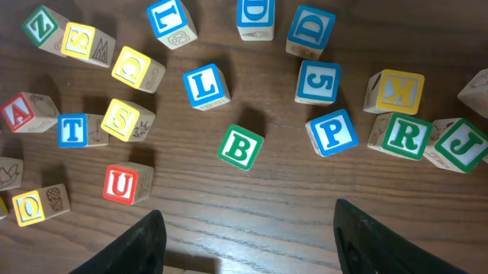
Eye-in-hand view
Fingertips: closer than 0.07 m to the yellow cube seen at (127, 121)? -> nope
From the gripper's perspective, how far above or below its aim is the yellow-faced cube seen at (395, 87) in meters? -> You need 0.027 m up.
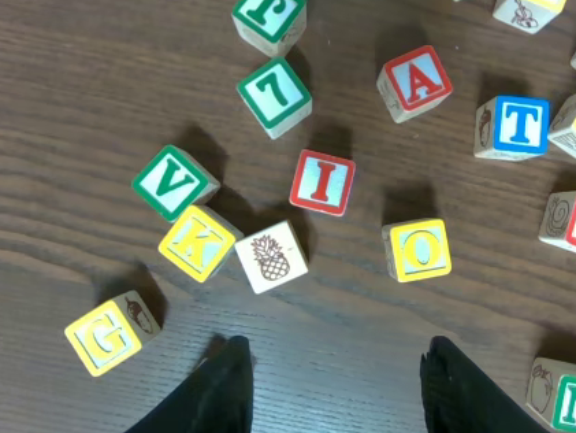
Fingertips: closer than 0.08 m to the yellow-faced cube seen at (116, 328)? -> nope
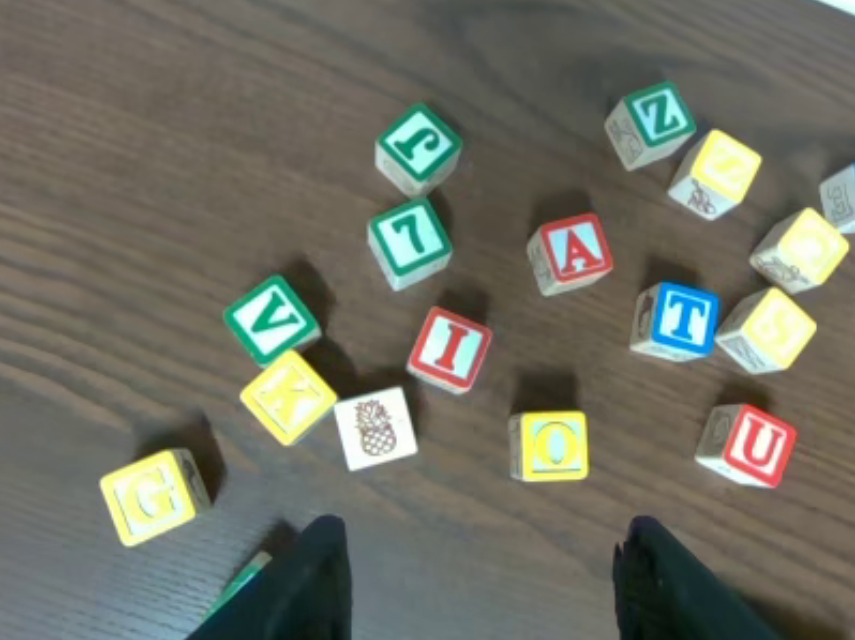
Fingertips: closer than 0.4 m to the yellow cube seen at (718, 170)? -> yep
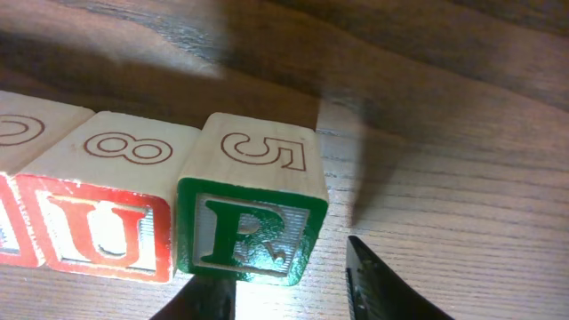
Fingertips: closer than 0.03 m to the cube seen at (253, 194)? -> nope
